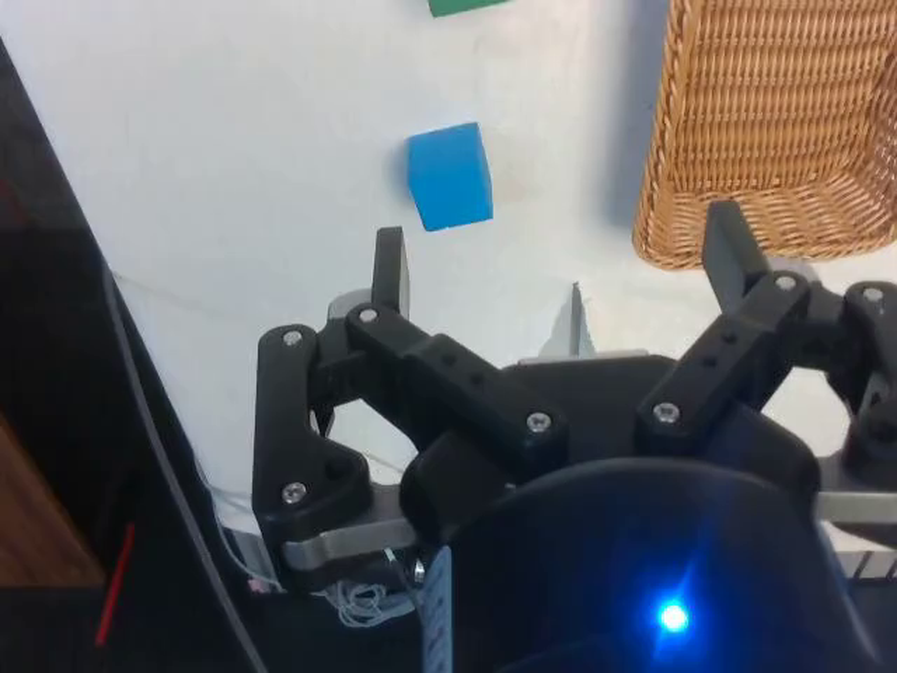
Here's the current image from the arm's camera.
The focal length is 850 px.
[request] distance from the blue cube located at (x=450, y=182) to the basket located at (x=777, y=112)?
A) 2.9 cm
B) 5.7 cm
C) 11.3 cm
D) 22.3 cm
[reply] D
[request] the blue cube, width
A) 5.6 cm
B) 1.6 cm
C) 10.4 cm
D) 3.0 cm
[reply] A
